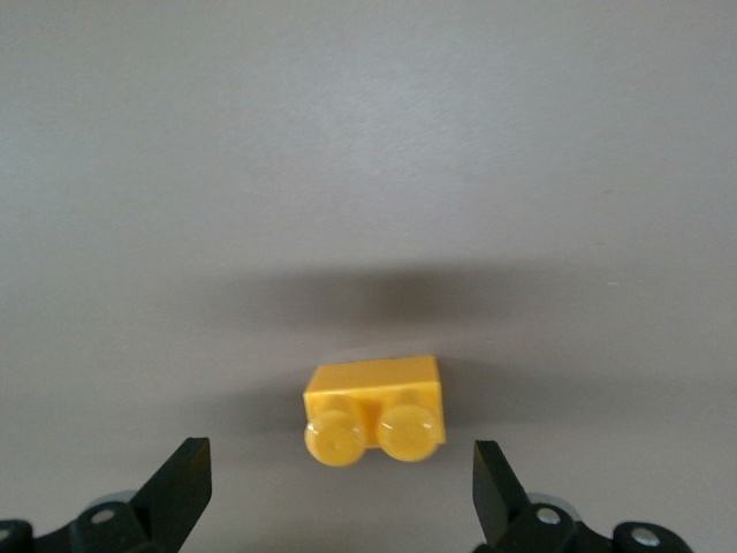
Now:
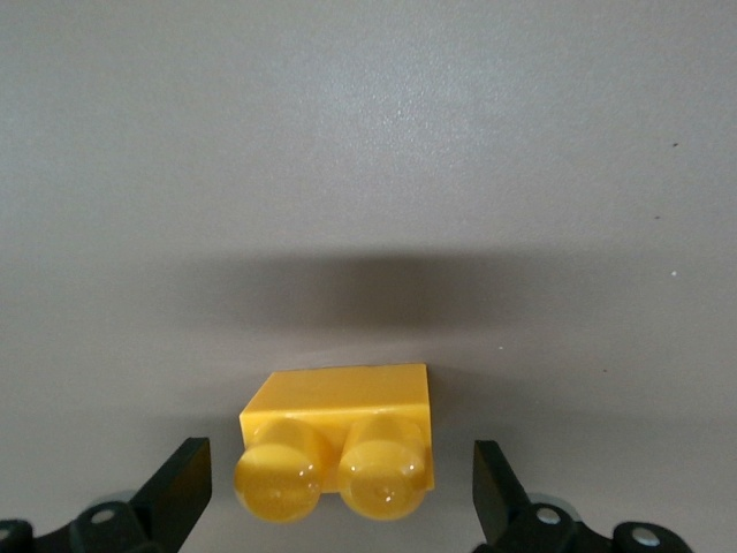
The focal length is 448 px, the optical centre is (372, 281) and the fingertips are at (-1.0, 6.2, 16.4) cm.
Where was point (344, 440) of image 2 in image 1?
[379, 409]
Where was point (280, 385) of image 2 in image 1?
[328, 373]
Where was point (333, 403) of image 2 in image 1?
[369, 384]
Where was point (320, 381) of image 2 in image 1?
[357, 370]
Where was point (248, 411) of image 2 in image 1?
[308, 392]
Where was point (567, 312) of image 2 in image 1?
[544, 311]
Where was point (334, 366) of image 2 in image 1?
[366, 360]
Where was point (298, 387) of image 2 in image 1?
[342, 374]
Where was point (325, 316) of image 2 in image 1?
[357, 321]
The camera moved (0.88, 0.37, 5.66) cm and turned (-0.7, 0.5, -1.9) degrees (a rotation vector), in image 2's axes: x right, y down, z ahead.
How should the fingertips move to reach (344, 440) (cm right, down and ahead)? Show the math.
In image 1: (379, 409)
Lens distortion: small
With the camera's turn undone = (379, 409) rotated by (0.7, -0.5, 1.9) degrees = (371, 403)
Parallax in y = 403 - 440 = -37 px
Pixels from centre = 403 - 281 = 122 px
Depth = (focal length * move down - pixels from centre * move ahead) / parallax = (448 * 0.37 - 122 * 5.66) / (-37) = (165.76 - 690.52) / (-37) = -524.76 / (-37) = 14.2 cm
Right of the camera = (x - centre x) * depth / focal length = (344 - 372) * 14.2 / 448 = -0.9 cm
Down from the camera = (y - centre y) * depth / focal length = (440 - 281) * 14.2 / 448 = 5.0 cm
Offset = (right, down, depth) - fingertips = (-0.9, 5.0, 14.2) - (-1.0, 6.2, 16.4) = (0.1, -1.2, -2.2) cm
Between the fingers? maybe
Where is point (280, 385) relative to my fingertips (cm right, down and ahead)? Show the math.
In image 1: (328, 373)
Lens distortion: small
With the camera's turn undone = (328, 373) rotated by (0.7, -0.5, 1.9) degrees = (321, 366)
Parallax in x = 321 - 280 = 41 px
Pixels from centre = 321 - 372 = -51 px
Depth = (focal length * move right - pixels from centre * move ahead) / parallax = (448 * 0.88 - (-51) * 5.66) / 41 = (394.24 - (-288.66)) / 41 = 682.9 / 41 = 16.7 cm
Right of the camera = (x - centre x) * depth / focal length = (280 - 372) * 16.7 / 448 = -3.4 cm
Down from the camera = (y - centre y) * depth / focal length = (385 - 281) * 16.7 / 448 = 3.9 cm
Offset = (right, down, depth) - fingertips = (-3.4, 3.9, 16.7) - (-1.0, 6.2, 16.4) = (-2.4, -2.3, 0.3) cm
Between the fingers? no
